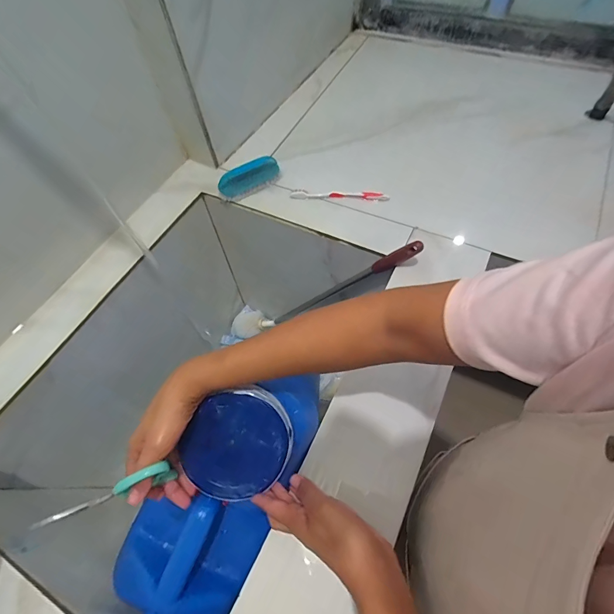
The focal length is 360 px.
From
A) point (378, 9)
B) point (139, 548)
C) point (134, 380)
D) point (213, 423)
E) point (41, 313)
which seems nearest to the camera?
point (213, 423)

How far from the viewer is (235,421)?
38.4cm

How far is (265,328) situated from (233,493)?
57.4 centimetres

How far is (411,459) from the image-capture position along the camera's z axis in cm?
45.1

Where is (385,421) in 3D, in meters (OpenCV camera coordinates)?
(0.102, 0.150, 0.468)

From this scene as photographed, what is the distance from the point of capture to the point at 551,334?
0.712ft

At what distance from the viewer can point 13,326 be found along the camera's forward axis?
1.820ft

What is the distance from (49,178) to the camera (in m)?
0.53

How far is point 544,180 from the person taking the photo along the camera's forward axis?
0.81 metres

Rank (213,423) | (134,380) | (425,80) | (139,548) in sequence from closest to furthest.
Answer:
1. (213,423)
2. (139,548)
3. (134,380)
4. (425,80)

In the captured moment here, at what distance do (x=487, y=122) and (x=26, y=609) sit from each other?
1.06 metres

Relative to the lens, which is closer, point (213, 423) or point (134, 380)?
point (213, 423)

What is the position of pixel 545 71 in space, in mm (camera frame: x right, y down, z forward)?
(591, -585, 892)

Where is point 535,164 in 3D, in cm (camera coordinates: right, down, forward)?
(49.7, -31.0, 78.3)

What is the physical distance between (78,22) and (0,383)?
27.19 inches

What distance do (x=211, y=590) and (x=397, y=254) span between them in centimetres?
50.3

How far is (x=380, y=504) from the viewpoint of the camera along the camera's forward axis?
1.446 ft

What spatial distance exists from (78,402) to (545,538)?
645mm

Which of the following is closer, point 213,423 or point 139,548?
point 213,423

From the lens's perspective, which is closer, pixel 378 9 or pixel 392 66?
pixel 378 9

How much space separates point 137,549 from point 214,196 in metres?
0.58

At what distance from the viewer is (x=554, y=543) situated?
0.620ft

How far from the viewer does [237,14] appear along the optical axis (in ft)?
2.47
